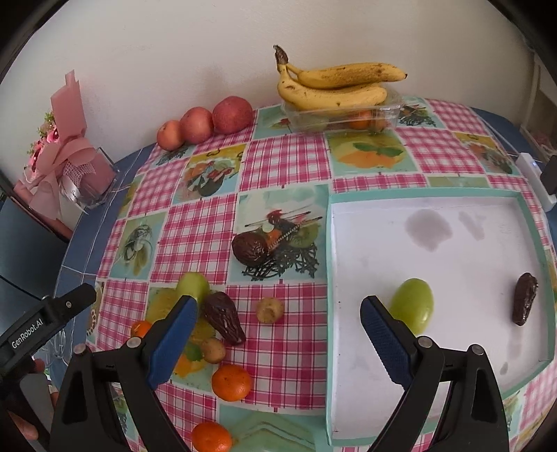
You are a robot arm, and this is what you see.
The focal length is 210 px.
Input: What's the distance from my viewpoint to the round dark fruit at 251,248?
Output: 20.3 cm.
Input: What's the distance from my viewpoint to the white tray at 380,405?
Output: 12.4 cm.
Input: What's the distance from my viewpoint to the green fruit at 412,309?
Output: 12.8 cm.
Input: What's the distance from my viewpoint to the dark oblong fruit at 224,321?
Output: 17.4 cm.
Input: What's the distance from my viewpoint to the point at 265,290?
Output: 20.6 cm.
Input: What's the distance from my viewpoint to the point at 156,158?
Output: 41.3 cm.
